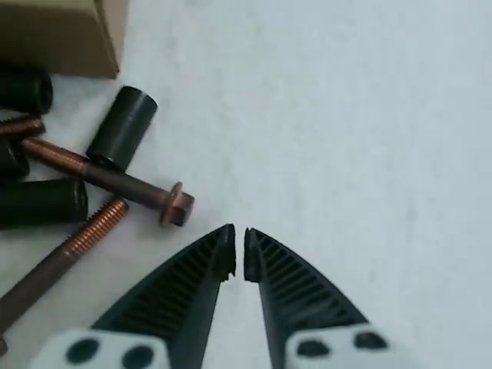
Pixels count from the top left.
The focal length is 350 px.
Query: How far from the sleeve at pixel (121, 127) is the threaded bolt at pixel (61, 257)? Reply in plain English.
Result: Looks like 5.4 cm.
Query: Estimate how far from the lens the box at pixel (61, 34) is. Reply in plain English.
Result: The camera is 12.8 cm from the box at pixel (61, 34).
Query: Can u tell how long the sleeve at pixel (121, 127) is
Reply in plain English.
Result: Around 3.4 cm long.
